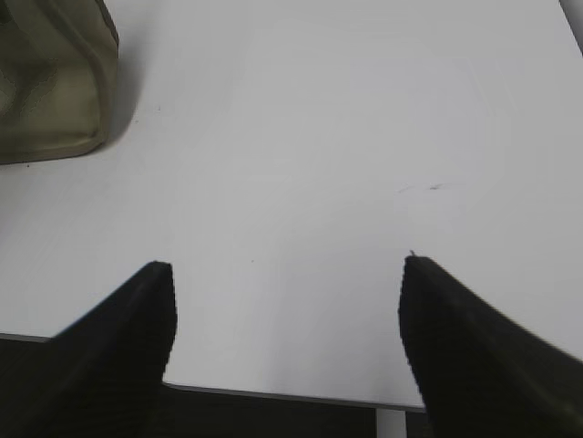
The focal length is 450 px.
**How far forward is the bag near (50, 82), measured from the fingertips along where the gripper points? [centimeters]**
26.6cm

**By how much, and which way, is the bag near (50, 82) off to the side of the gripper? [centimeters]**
18.2cm left

